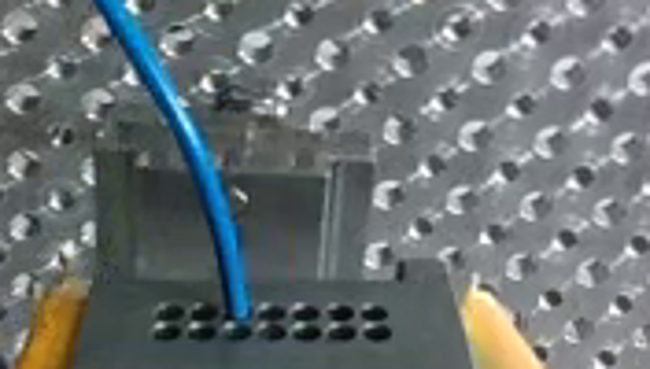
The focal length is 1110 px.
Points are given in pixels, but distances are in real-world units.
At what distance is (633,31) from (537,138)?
3.7cm

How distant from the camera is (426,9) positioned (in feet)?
0.926

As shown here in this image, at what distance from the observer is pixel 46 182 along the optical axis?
0.304m

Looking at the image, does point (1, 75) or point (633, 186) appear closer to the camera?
point (1, 75)

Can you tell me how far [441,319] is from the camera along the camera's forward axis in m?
0.117

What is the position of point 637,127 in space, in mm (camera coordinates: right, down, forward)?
(83, -15, 301)

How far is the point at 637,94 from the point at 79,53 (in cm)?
14.6

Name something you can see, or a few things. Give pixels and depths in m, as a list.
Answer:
- grey connector [275, 348]: 0.113 m

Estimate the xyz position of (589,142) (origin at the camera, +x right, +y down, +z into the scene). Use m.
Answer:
(0.071, -0.011, 0.303)

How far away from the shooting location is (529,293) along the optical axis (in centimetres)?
32.7

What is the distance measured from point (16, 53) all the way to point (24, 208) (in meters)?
0.047

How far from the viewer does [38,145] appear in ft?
0.980

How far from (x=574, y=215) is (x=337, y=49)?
83 mm

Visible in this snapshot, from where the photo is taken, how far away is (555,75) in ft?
0.963

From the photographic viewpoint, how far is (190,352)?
4.41 inches

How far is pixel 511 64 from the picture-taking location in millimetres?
291

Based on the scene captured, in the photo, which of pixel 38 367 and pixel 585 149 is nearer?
pixel 38 367

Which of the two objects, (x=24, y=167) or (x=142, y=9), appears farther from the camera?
(x=24, y=167)
